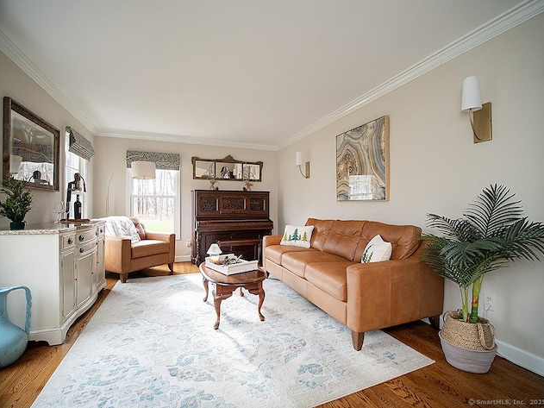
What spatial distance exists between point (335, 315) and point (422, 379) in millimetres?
724

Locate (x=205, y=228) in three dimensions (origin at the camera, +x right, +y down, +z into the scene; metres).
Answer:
(-1.15, 0.42, 4.61)

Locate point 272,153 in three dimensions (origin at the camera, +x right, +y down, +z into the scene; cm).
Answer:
(2, -111, 591)

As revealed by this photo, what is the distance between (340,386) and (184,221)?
427cm

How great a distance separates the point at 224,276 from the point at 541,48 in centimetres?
295

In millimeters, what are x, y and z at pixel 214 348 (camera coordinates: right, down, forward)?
(-450, 1127, 2079)

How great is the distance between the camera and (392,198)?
2.94 metres

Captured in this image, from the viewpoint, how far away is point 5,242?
2.05 m

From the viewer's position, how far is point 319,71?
8.76 ft

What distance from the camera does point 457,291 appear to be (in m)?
2.30

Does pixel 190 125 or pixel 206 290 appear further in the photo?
pixel 190 125

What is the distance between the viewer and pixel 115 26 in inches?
78.3

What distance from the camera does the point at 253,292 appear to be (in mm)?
2540

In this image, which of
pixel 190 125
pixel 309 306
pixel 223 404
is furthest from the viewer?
pixel 190 125

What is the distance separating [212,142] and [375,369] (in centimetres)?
467

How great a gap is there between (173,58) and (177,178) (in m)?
3.05

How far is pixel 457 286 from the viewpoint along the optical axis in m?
2.29

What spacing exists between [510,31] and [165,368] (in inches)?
135

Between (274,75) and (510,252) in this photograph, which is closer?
(510,252)

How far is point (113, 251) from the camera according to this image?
3.77 metres

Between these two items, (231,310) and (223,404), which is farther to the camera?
(231,310)

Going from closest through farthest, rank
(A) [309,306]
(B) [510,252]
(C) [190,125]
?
(B) [510,252] < (A) [309,306] < (C) [190,125]

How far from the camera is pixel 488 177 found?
6.76 ft
